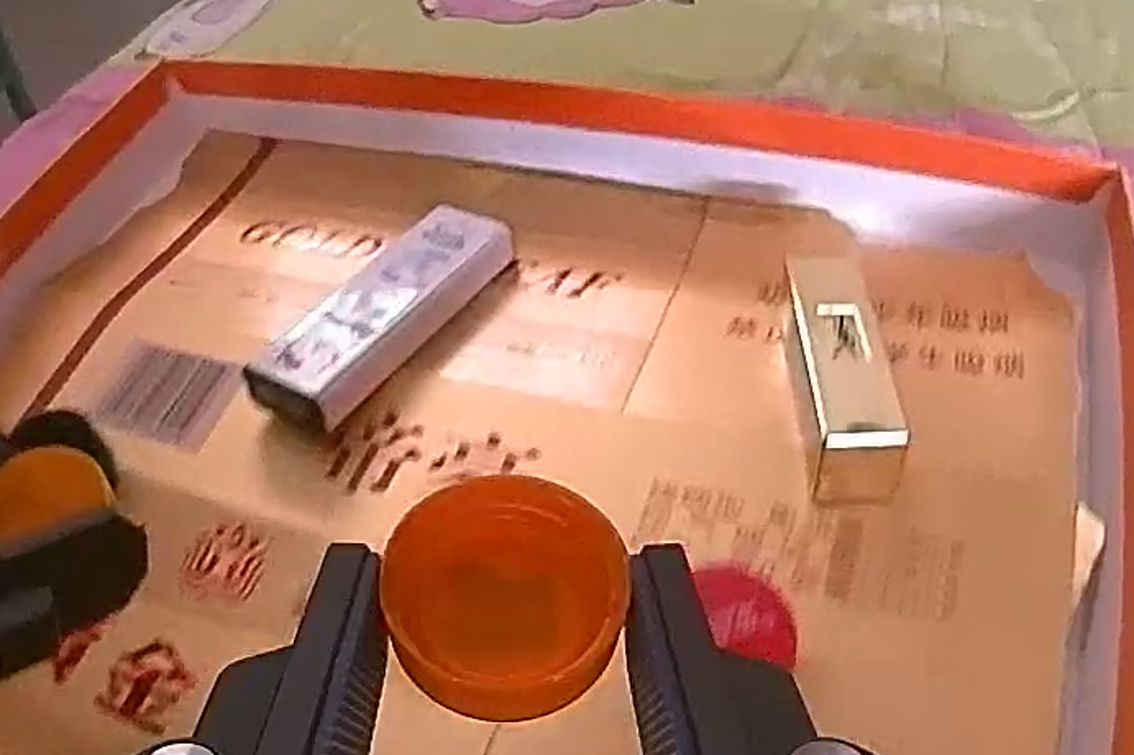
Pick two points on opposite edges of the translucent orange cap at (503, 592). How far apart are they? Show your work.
Actual span ≈ 3.0 cm
Edges: (503, 476), (503, 721)
Span in the image = 721 − 476 = 245 px
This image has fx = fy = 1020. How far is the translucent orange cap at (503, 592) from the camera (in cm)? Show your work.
Distance = focal length × actual span ÷ span in the image = 1020 × 3.0 ÷ 245 = 12.5 cm
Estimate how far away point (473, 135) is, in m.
0.29
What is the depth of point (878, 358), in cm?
19.9
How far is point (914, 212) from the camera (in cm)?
25.0
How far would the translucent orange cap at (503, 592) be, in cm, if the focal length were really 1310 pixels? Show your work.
Distance = focal length × actual span ÷ span in the image = 1310 × 3.0 ÷ 245 = 16.0 cm
